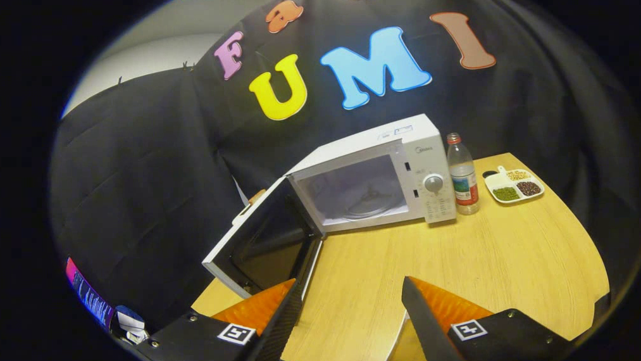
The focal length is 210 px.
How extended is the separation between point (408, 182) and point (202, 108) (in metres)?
1.282

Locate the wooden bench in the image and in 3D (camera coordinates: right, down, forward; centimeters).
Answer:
(479, 269), at (28.0, 17.8, 25.6)

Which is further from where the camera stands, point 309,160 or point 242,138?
point 242,138

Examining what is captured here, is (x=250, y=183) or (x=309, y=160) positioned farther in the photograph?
(x=250, y=183)

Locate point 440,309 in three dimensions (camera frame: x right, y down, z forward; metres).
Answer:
(0.062, 0.078, 0.075)

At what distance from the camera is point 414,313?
0.091 meters

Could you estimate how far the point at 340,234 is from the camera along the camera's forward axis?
571mm

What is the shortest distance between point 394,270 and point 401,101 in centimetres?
62.1

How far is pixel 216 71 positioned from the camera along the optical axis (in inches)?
37.66

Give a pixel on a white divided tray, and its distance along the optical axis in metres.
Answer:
(514, 186), 0.368 metres

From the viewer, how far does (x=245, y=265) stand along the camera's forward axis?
0.299 meters

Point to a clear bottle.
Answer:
(463, 173)

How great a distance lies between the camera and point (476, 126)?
549mm

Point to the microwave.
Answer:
[383,173]

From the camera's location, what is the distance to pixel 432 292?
0.096 metres

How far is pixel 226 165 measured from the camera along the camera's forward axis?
3.909 feet

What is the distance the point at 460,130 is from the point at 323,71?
576 millimetres

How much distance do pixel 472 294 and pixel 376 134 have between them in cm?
49.5

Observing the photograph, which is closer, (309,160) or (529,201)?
(529,201)

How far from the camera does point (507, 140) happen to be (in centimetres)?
50.5

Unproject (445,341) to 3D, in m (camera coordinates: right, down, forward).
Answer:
(0.048, 0.075, 0.047)
